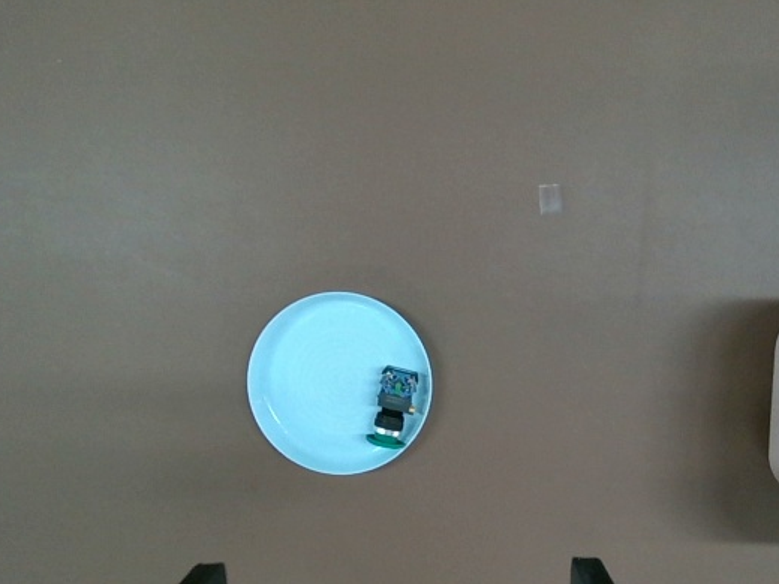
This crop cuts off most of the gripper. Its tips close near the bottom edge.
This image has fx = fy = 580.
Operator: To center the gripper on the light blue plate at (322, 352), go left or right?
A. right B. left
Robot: B
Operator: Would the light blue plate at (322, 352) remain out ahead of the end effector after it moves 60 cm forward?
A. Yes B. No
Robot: B
